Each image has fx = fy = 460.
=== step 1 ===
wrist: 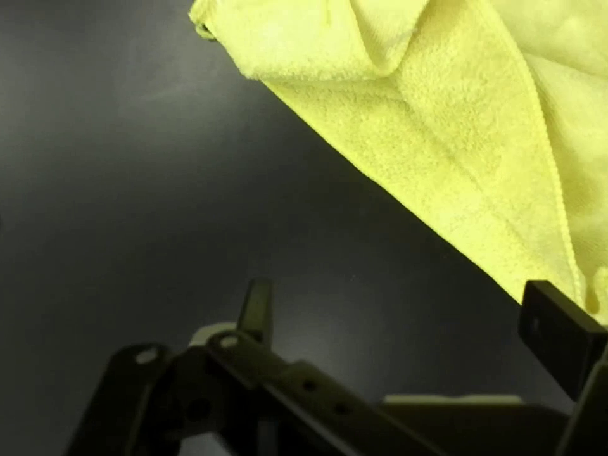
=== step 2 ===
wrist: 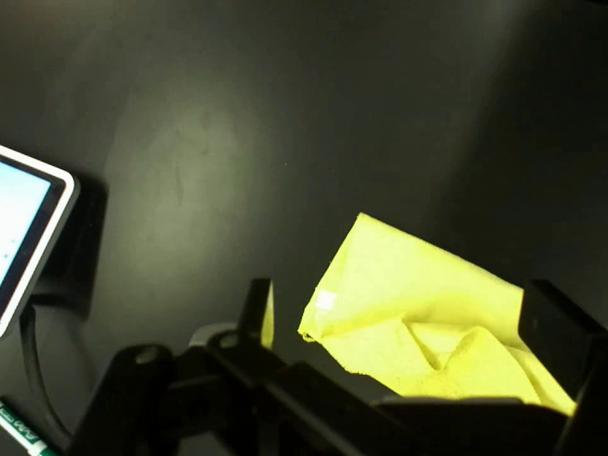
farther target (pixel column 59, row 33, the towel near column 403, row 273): pixel column 59, row 33
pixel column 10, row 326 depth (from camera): 49.3 centimeters
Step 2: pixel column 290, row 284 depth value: 46.7 centimeters
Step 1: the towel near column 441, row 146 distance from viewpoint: 23.8 centimeters
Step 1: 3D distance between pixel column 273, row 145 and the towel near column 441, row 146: 10.4 centimeters
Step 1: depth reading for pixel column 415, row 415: 9.1 centimeters
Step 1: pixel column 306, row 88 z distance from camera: 25.4 centimeters
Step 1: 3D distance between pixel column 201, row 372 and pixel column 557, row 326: 10.3 centimeters
